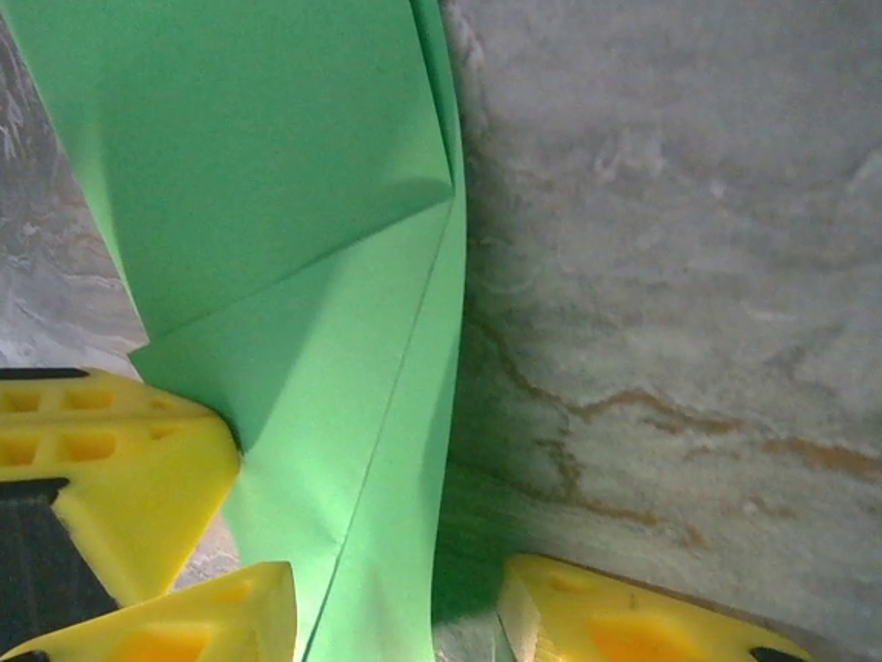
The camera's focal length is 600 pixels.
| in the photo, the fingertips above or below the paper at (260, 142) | below |
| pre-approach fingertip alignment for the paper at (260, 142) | left 2 centimetres; up 6 centimetres |
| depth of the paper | 10 centimetres |
